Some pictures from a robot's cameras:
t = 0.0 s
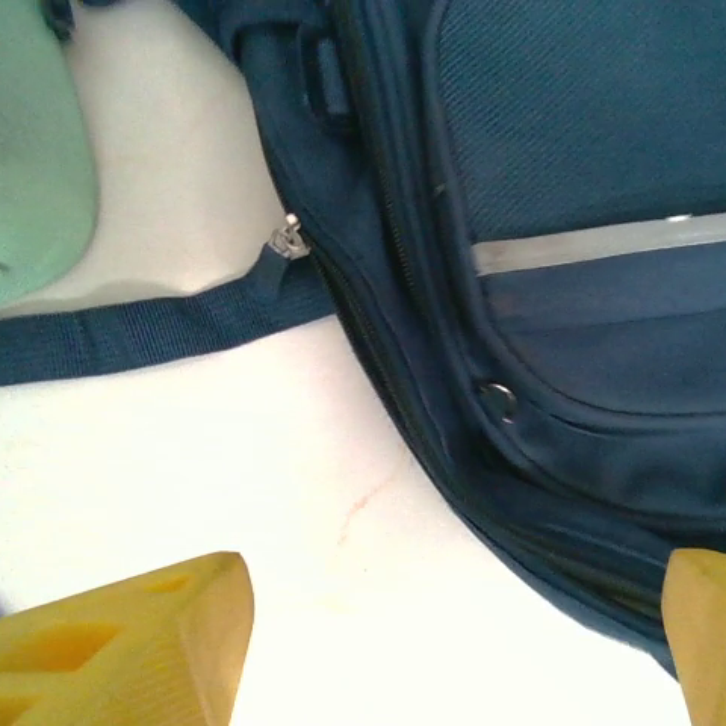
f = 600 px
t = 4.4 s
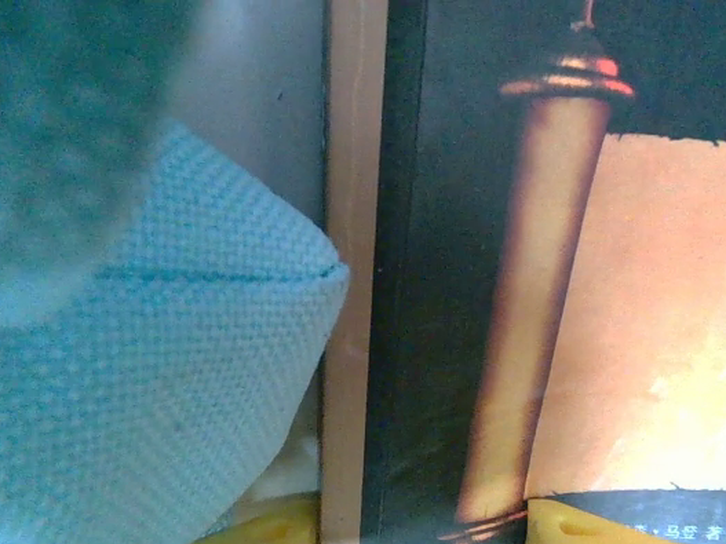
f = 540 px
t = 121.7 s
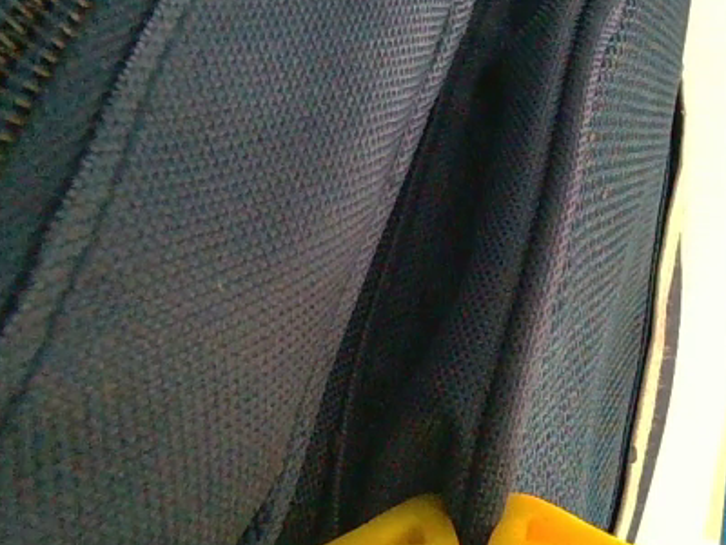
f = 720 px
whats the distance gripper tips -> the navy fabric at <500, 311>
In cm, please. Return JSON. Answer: {"answer_cm": 3.0}
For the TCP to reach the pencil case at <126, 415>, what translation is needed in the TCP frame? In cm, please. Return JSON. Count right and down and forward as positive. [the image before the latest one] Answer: {"right_cm": -2.5, "down_cm": -4.7, "forward_cm": -3.2}
